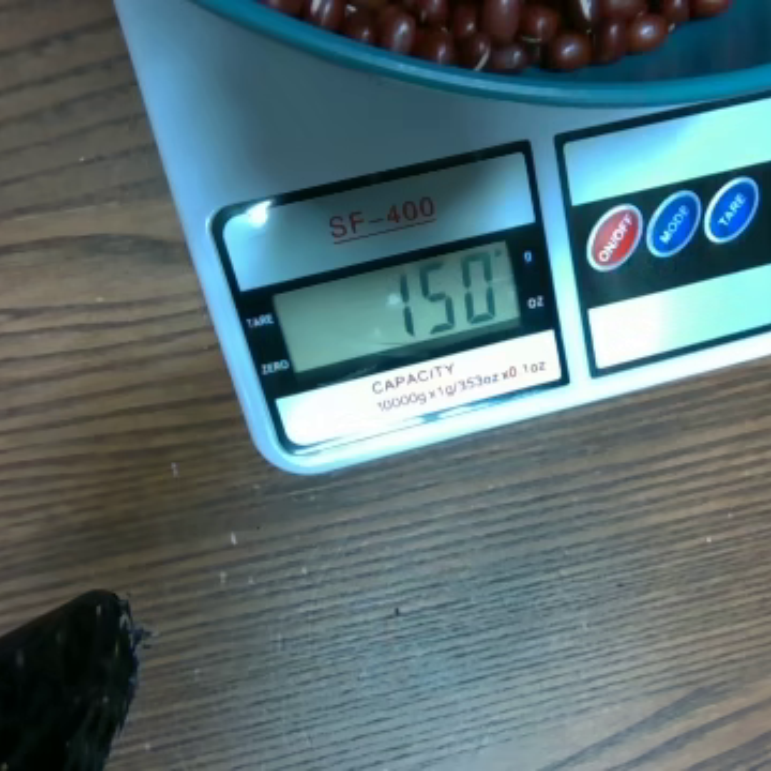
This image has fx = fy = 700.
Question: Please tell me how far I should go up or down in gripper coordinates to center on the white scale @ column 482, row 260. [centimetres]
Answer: Up 3.0 cm.

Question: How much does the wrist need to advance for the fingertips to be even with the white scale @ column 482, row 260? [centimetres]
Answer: Approximately 8.0 cm.

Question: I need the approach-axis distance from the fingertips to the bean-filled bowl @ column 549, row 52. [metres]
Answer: Approximately 0.058 m.

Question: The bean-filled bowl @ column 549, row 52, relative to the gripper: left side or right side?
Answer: Right.

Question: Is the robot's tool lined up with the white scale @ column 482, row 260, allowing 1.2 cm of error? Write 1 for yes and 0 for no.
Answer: 0

